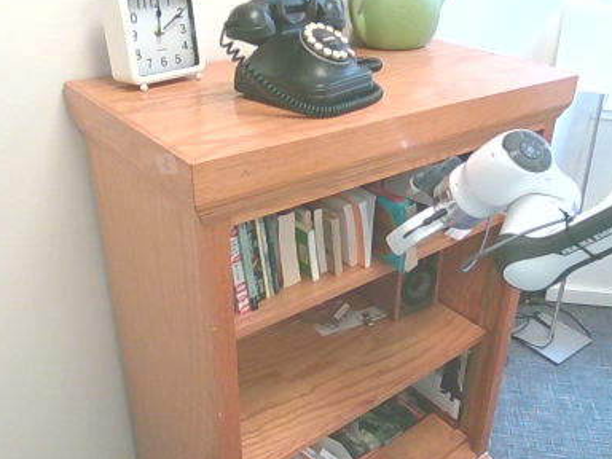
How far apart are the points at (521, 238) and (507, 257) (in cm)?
3.1
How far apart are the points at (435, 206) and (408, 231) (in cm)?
6.3
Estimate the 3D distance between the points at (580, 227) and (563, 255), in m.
0.049
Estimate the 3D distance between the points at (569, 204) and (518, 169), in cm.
10.1
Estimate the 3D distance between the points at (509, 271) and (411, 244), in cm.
16.1
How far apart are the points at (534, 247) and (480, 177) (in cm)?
12.2
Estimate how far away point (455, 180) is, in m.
0.916
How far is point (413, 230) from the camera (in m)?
0.921
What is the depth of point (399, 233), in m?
0.955
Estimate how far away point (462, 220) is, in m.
0.934
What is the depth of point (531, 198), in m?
0.871
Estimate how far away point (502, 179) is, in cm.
84.0
